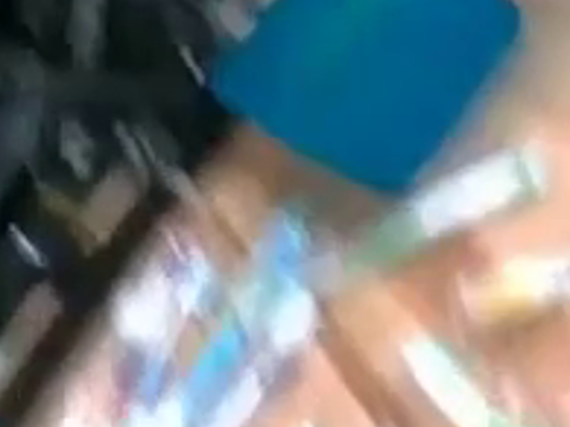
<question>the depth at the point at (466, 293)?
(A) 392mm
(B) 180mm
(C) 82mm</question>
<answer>A</answer>
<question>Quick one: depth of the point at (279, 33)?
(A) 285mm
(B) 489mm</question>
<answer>B</answer>
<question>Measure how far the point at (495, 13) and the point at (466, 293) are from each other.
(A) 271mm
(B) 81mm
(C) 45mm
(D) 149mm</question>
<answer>D</answer>
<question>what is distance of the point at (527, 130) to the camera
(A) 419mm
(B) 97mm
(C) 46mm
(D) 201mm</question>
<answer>A</answer>
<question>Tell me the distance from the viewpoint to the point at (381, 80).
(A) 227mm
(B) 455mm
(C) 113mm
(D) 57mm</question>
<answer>B</answer>
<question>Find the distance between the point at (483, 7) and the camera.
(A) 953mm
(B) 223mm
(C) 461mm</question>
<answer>C</answer>
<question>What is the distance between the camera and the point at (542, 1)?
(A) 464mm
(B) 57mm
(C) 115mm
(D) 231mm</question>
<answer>A</answer>
